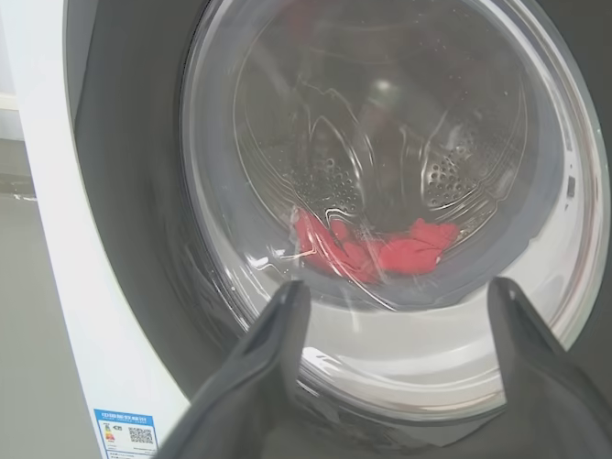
I'm checking: the spot at pixel (70, 72) further than 15 centimeters from the camera? Reply YES or NO.
YES
How far back from the lens is the spot at pixel (444, 261) in centimetres? Round it. Number only.
45
Determine the distance from the spot at pixel (414, 151) to the spot at pixel (280, 186). (in centimetres) Round it. Number only.
14
So how far away from us is the spot at pixel (142, 365) in this picture in centimetres? Round it. Number only.
51
More than 70 centimeters between the camera and the spot at pixel (200, 108)? Reply YES or NO.
NO
